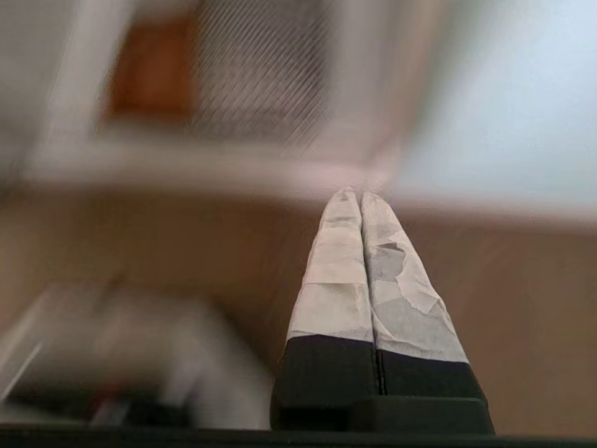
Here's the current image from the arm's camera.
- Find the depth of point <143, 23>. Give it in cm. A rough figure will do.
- About 74cm.
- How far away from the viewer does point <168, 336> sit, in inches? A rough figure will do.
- Point <168, 336> sits about 32in away.
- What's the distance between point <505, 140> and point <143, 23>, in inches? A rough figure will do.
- roughly 25in
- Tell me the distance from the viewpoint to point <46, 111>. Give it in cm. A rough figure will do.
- 86cm or so.
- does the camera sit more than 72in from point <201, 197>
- No
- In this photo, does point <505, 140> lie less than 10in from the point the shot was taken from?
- No
